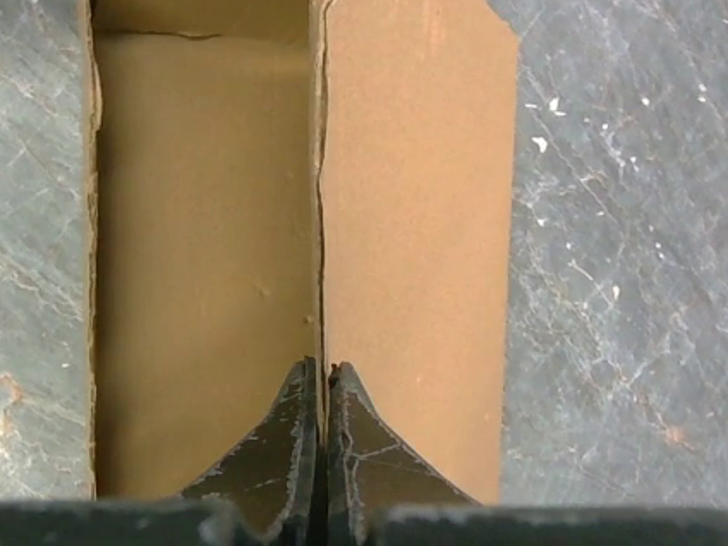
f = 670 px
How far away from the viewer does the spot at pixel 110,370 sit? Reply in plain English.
Relative to the camera, the spot at pixel 110,370 sits at a depth of 306 millimeters.

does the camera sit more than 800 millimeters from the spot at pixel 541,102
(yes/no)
No.

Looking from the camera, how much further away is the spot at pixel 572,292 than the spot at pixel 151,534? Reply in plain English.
The additional distance from the camera to the spot at pixel 572,292, beyond the spot at pixel 151,534, is 390 millimeters.

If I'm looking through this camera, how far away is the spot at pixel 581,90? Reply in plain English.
The estimated depth of the spot at pixel 581,90 from the camera is 416 millimeters.

